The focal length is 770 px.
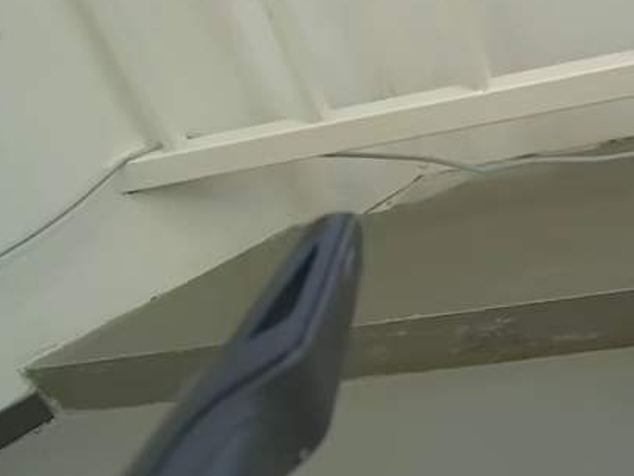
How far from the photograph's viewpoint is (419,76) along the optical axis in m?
1.039

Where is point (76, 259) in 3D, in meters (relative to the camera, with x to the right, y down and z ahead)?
(-0.281, 0.024, 0.997)

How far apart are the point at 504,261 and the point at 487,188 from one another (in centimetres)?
18.0

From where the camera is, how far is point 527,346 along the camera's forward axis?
77.6cm

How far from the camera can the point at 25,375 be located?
1022mm

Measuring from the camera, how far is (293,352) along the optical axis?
0.284ft

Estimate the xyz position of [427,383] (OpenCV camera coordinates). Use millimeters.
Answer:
(119, 156, 817)

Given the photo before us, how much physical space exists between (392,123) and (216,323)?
32.1cm

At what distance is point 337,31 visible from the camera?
1.023 meters

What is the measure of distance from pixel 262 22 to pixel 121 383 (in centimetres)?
47.6

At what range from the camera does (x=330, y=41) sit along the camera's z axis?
102.5 cm

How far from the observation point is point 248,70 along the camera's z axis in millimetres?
999

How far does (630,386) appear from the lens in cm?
69.5

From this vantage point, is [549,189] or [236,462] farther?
[549,189]

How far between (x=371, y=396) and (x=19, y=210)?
456 millimetres

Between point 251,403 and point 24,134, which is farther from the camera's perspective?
point 24,134

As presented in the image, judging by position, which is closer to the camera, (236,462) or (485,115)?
(236,462)

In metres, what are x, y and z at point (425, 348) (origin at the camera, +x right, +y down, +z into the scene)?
(0.117, 0.118, 0.818)

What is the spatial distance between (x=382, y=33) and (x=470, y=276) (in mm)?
387

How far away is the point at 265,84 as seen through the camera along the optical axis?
1.014 metres

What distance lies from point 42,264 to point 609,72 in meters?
0.691
